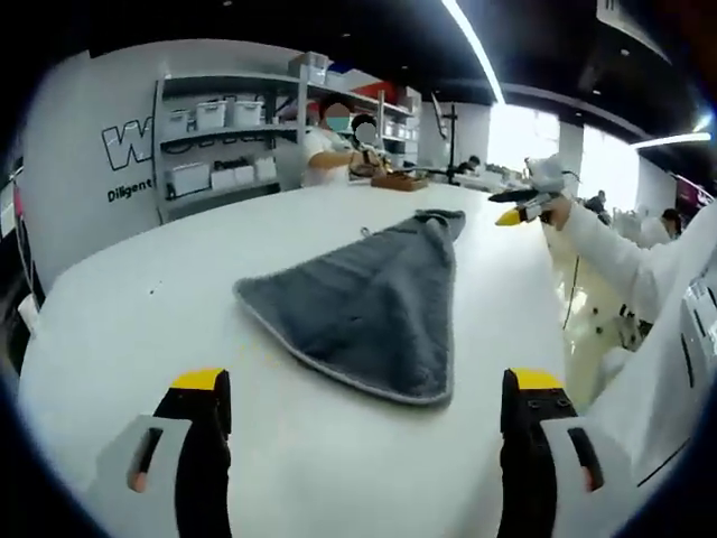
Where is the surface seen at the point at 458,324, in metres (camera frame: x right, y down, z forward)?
(0.127, 0.074, 0.292)

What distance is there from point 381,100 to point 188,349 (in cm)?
393.7

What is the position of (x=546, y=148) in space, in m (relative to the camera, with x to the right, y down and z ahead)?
(4.372, -2.879, 3.855)

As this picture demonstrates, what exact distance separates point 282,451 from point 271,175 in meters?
2.71

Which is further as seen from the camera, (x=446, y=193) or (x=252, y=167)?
(x=252, y=167)

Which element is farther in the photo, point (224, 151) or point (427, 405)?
point (224, 151)

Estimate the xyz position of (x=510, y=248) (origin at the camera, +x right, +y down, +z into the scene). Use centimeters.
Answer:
(39.8, -5.6, 55.4)

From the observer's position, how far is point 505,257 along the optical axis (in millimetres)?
500

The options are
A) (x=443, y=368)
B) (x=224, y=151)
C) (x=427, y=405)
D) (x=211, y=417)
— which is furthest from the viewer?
(x=224, y=151)

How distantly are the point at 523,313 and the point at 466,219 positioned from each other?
0.55m

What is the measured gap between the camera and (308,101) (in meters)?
2.73

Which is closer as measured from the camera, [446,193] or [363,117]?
[446,193]

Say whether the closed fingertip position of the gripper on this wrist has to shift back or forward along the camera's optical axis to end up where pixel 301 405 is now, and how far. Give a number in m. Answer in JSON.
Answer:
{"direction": "forward", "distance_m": 0.061}

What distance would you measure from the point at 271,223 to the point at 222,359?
0.50 metres

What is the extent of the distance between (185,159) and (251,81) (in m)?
1.06

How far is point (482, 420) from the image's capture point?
16.6cm

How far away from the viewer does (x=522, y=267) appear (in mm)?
453

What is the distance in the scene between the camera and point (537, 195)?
0.37 metres

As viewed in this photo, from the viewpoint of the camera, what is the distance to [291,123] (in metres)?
2.64

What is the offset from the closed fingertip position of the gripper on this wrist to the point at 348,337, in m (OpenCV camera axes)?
(-0.014, 0.026, 0.132)

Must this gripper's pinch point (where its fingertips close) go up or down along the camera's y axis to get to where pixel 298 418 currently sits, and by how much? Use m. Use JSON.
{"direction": "down", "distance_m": 0.080}

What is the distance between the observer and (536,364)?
21.6cm

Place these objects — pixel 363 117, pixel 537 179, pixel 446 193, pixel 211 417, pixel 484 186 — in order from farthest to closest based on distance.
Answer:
pixel 484 186 > pixel 363 117 > pixel 446 193 > pixel 537 179 > pixel 211 417

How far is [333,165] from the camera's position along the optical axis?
51.78 inches

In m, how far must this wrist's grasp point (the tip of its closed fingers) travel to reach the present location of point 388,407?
0.10

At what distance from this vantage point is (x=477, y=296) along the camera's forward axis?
0.35 meters

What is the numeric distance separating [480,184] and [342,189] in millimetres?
2526
